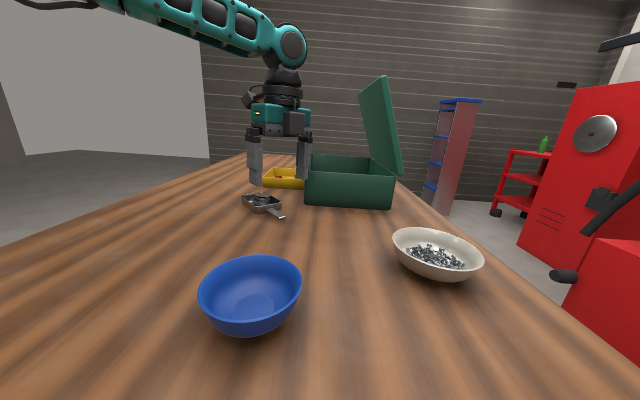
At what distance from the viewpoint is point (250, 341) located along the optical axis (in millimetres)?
193

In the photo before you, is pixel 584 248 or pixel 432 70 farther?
pixel 432 70

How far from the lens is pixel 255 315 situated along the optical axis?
210mm

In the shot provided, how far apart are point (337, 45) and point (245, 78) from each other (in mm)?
1264

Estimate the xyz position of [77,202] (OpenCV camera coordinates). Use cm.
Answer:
(-262.8, 2.7, 246.8)

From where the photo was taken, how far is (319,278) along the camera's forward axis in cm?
27.7

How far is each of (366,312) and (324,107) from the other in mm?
3207

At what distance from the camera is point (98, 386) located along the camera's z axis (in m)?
0.154

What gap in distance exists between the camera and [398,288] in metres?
0.269

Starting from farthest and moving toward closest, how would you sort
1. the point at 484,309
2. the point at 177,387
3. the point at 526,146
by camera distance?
the point at 526,146, the point at 484,309, the point at 177,387

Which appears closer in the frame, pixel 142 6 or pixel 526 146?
pixel 142 6

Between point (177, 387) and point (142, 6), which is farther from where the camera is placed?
point (142, 6)

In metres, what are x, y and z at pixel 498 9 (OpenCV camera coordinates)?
(2.162, -2.307, 2.758)

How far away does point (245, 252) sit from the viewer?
0.319 meters

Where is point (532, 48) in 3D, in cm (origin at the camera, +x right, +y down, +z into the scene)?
(269.4, -192.1, 288.7)

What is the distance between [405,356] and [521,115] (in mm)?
4214

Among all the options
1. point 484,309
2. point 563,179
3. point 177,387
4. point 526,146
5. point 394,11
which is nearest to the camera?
point 177,387

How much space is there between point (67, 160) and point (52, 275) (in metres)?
6.052

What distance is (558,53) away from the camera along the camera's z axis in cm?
290.3

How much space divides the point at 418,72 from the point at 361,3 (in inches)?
42.55

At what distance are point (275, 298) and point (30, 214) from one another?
3.275 metres

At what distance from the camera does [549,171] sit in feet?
6.364

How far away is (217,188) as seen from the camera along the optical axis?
58.7cm
